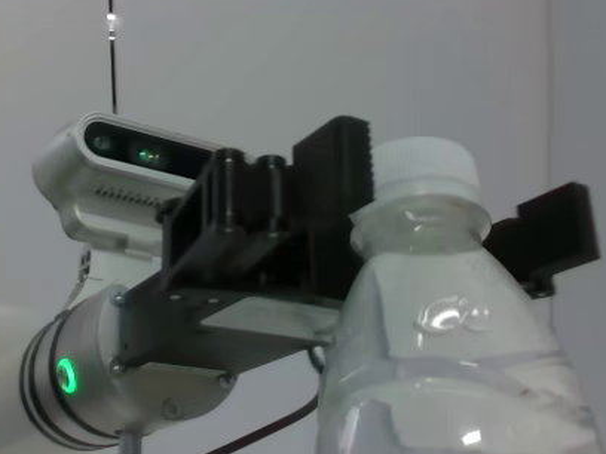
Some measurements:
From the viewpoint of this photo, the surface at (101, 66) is 74 cm away.
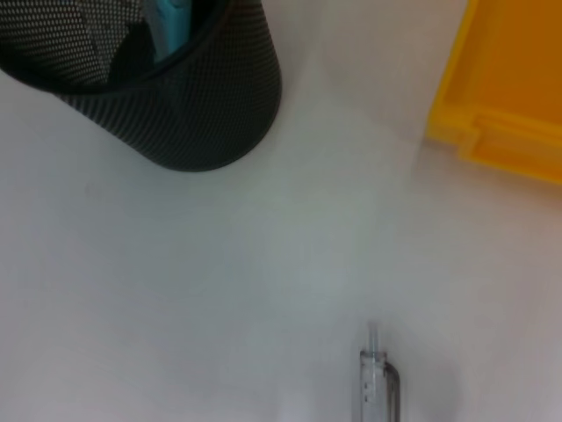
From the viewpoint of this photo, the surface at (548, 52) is 23 cm away.
